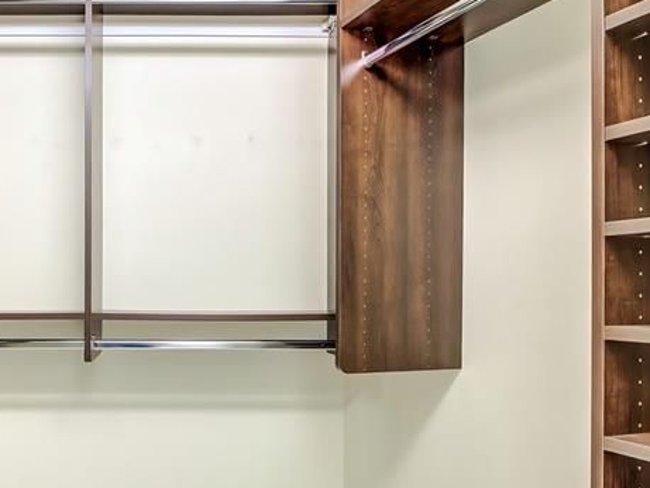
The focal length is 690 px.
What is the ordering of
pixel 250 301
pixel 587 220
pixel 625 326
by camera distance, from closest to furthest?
pixel 625 326 < pixel 587 220 < pixel 250 301

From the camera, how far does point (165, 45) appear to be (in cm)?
245

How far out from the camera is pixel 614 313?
119 cm

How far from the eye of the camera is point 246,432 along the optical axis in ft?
8.00

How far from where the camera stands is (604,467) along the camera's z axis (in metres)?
1.16

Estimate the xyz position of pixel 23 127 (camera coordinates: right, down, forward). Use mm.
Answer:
(-1058, -414, 2330)

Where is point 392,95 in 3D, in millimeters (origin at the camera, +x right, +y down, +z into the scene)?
(162, -396, 2043)

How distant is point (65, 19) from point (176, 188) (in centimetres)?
70

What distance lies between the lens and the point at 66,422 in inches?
90.4

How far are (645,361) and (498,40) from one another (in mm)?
1056

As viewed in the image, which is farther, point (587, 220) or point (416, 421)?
point (416, 421)

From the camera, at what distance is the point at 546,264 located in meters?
1.80

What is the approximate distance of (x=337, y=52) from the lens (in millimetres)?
2006

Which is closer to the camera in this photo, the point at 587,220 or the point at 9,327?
the point at 587,220

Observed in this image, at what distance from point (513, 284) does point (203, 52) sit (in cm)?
132

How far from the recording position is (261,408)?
2.46 metres

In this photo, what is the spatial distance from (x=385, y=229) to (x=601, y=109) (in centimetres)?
83

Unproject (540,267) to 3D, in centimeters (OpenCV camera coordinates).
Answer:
(49, 7, 181)

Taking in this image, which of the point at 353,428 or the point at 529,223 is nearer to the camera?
the point at 529,223

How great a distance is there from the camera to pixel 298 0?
2280 mm

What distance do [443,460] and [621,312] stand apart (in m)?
0.99

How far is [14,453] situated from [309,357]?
112 cm

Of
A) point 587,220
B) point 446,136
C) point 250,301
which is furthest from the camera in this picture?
point 250,301
